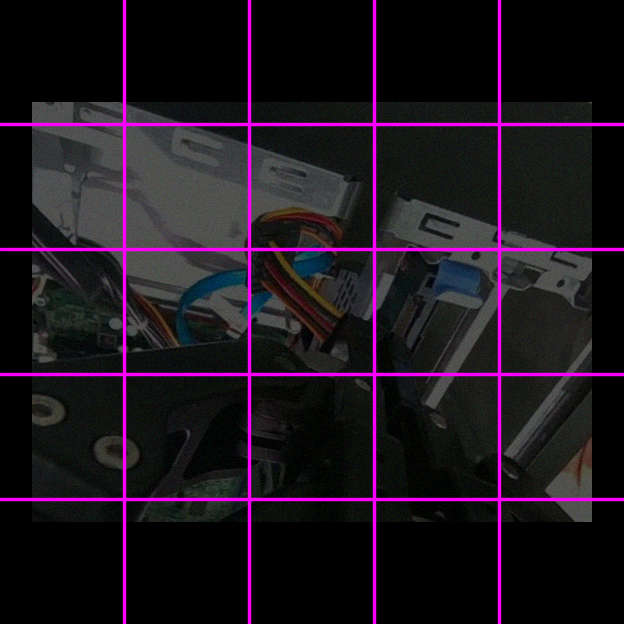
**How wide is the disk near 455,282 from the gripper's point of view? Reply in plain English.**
That'd be about 0.5 in.

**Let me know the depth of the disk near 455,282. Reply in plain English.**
It's roughly 6.8 in from the lens.

